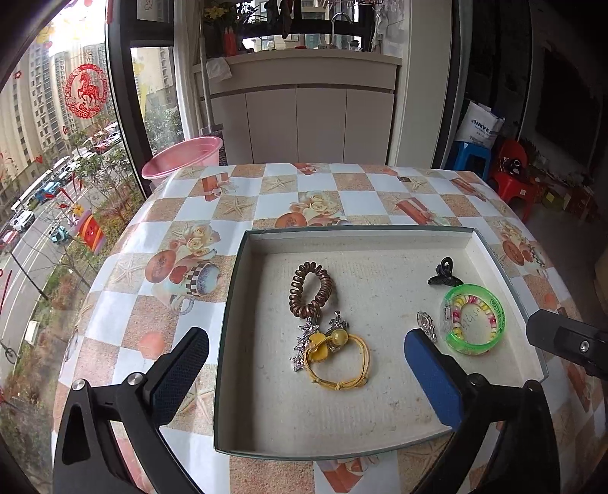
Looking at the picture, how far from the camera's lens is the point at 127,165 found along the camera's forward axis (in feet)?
2.612

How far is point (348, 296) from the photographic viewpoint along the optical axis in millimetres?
224

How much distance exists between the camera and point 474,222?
0.315 meters

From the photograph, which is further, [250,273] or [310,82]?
[310,82]

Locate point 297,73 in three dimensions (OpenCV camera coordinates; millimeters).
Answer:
(-48, -1012, 980)

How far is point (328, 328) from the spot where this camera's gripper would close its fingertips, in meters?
0.076

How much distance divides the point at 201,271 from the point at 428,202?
35.7 cm

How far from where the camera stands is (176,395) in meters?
0.070

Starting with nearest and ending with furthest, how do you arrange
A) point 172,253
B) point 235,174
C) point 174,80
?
point 172,253
point 235,174
point 174,80

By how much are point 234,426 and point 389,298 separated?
0.595ft

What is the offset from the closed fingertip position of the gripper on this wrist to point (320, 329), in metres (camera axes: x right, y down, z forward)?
(0.013, 0.026, 0.069)

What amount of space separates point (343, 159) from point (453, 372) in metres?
1.524

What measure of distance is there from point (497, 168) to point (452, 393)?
1975mm

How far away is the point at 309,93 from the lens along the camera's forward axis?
1078mm

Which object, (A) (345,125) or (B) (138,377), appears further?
(A) (345,125)

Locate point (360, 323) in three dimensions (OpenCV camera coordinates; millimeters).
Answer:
(49, 57, 203)

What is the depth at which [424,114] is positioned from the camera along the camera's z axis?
1027 millimetres

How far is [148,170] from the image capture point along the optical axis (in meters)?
0.822

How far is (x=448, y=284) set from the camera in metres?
0.225

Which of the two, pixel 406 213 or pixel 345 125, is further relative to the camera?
pixel 345 125

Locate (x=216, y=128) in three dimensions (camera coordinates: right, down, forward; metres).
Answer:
(-0.519, -0.756, 1.121)

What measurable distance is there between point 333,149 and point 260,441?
1494 mm

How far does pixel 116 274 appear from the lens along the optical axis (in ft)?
0.754

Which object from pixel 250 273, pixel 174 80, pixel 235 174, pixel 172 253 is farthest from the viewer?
pixel 174 80

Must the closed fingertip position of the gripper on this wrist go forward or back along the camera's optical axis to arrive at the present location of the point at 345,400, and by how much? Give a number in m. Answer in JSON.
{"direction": "forward", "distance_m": 0.026}

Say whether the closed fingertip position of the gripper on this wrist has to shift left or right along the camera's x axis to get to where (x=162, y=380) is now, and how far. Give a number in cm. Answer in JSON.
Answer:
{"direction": "left", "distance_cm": 5.1}

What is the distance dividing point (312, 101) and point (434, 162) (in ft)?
2.769
